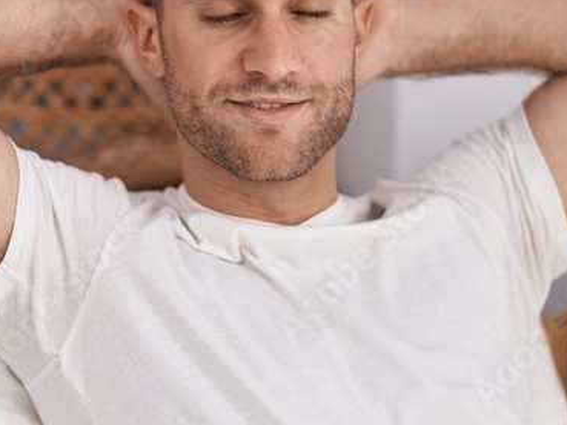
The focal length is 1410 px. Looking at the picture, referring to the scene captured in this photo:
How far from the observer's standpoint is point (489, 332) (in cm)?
130

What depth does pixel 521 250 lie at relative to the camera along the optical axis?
1.41m

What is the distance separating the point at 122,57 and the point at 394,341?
15.6 inches

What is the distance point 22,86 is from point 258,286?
528 millimetres

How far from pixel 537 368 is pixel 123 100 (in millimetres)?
607

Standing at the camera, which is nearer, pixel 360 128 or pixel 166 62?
pixel 166 62

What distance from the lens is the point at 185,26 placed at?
1.29 meters

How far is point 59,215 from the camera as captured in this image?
4.11 feet

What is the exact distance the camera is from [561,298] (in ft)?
5.75

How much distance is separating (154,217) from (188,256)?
6 cm

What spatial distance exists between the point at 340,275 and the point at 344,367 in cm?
11

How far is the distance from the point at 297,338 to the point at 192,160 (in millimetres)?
218

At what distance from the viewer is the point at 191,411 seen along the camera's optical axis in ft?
3.86

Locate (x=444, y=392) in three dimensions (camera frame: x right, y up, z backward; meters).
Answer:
(0.14, -0.16, -1.22)

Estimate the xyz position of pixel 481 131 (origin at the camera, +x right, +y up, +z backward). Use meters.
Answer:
(0.20, 0.08, -1.45)

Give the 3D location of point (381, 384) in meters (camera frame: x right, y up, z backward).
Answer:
(0.09, -0.15, -1.22)

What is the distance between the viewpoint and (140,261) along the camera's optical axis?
1.26 metres

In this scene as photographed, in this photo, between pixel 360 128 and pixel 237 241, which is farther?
pixel 360 128

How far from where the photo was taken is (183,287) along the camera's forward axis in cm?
125

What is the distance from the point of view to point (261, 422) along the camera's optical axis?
3.89 ft

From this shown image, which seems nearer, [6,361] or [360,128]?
[6,361]
